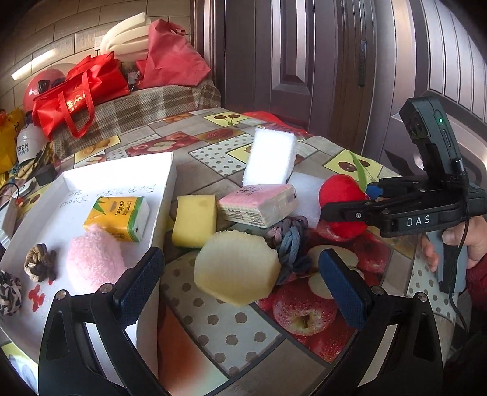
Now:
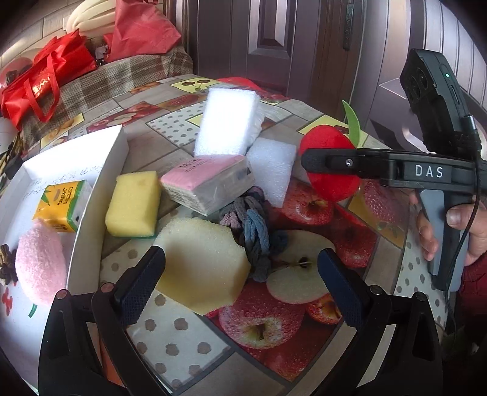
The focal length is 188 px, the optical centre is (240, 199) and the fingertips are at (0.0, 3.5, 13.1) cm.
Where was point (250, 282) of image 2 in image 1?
[297, 283]
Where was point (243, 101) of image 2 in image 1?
[284, 141]
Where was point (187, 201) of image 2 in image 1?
[248, 218]
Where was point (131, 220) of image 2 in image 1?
[195, 234]
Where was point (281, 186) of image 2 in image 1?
[316, 210]
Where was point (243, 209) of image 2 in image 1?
[288, 226]
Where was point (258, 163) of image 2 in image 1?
[298, 191]
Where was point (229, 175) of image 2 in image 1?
[282, 198]
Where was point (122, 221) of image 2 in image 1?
[187, 234]
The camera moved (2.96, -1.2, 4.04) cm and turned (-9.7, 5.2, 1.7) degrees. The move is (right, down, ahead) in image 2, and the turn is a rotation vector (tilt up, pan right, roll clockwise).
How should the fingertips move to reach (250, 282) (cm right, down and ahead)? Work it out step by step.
Match in image 1: (297, 283)
Lens distortion: too large to triangulate
Depth ≈ 12.3 cm
Right of the camera ≈ 0.7 cm
Down from the camera ≈ 5.8 cm
Offset = (right, down, depth) − fingertips = (0.7, 5.8, 12.3) − (0.0, 3.5, 13.1) = (0.7, 2.3, -0.8) cm
Would the fingertips close on that exact spot? no
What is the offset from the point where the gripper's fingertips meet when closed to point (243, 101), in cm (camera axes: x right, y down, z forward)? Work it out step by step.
Match in image 1: (284, 141)
Lens distortion: too large to triangulate
Depth ≈ 17.4 cm
Right of the camera ≈ 0.2 cm
Down from the camera ≈ -10.0 cm
Offset = (right, down, depth) − fingertips = (0.2, -10.0, 17.4) − (0.0, 3.5, 13.1) = (0.2, -13.5, 4.3) cm
Would the fingertips close on that exact spot? no
